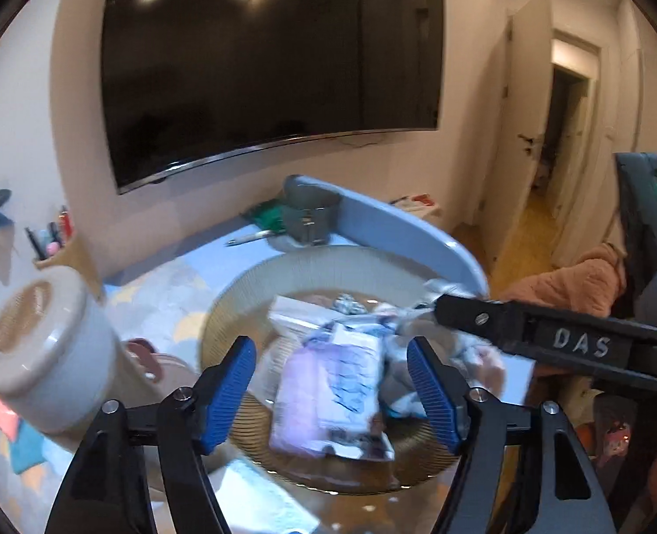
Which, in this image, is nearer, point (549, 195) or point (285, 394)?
point (285, 394)

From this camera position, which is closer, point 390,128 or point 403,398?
point 403,398

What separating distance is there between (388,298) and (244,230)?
1.007 ft

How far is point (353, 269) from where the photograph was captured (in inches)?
13.83

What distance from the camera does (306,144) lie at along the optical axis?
591mm

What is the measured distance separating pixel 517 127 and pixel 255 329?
2.043 meters

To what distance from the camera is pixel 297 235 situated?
17.32 inches

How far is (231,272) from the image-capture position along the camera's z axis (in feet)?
1.279

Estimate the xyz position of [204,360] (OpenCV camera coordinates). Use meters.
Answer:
(-0.102, 0.077, 0.196)

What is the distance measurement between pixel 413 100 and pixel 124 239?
0.798 m

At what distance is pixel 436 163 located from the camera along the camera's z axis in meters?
1.265

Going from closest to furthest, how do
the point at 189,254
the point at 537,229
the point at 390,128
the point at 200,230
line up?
1. the point at 189,254
2. the point at 200,230
3. the point at 390,128
4. the point at 537,229

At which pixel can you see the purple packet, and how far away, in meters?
(328, 398), 0.184 meters

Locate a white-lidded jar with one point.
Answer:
[47, 341]

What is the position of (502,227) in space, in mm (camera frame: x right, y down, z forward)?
(1320, -305, 1730)

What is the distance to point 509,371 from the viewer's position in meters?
0.269

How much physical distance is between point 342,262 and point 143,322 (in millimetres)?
280

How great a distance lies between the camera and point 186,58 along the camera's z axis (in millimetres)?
236

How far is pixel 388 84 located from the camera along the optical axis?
547 millimetres
